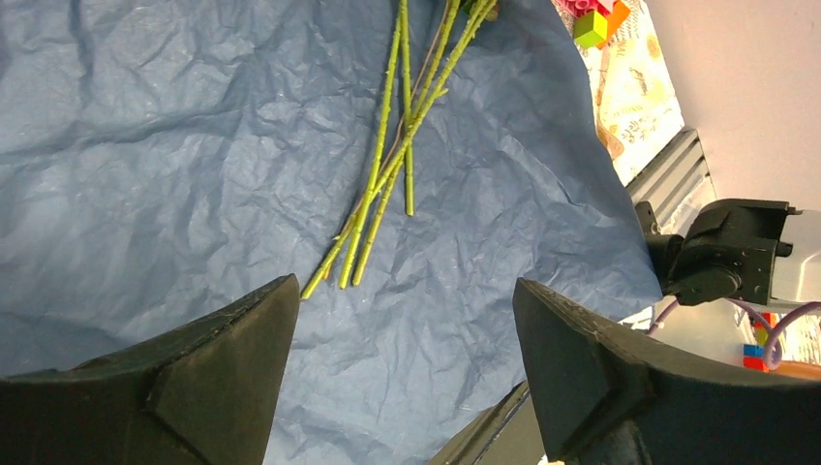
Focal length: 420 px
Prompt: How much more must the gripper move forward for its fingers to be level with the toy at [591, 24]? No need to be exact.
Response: 38 cm

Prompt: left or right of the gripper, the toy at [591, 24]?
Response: Right

